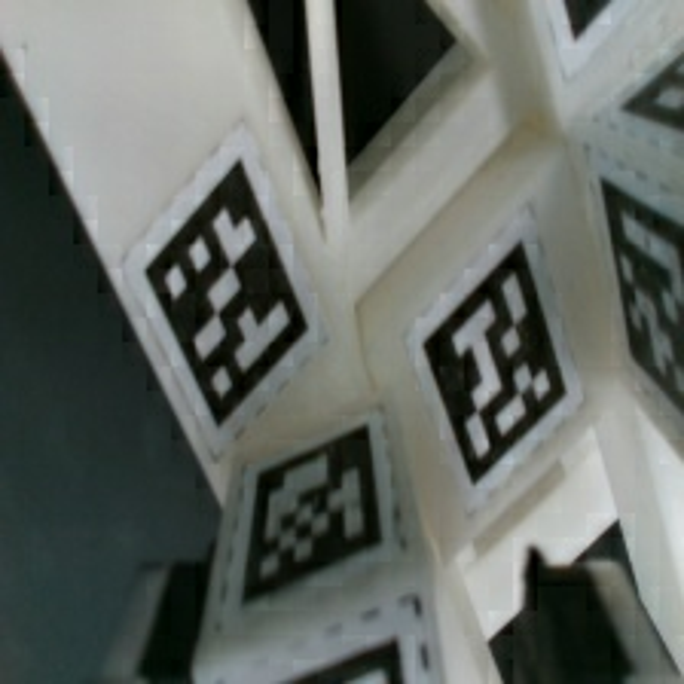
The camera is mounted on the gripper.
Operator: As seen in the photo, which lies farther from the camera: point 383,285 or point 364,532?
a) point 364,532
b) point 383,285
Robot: b
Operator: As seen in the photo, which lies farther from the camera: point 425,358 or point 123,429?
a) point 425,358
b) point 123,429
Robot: b
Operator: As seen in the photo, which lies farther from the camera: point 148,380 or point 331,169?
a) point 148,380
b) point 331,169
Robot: a
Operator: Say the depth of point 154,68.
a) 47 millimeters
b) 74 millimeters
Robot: b
